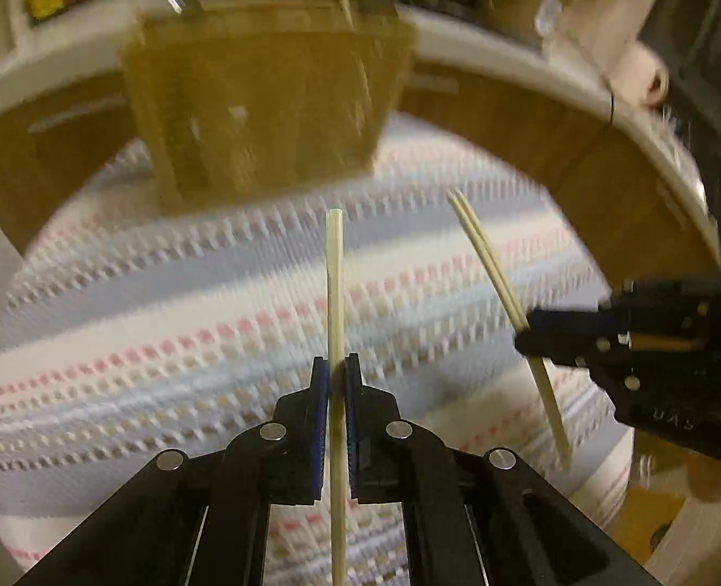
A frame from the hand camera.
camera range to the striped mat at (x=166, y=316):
17.3cm.
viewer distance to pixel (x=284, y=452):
7.5cm.
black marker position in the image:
Not in view.
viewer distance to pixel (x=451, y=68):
35.0cm.
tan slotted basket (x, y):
(x=257, y=112)
